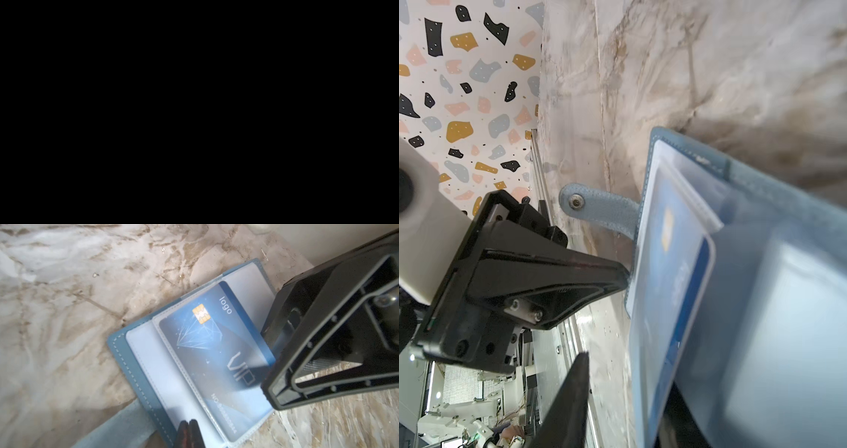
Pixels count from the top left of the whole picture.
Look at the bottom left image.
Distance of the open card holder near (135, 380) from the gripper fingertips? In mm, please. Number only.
42
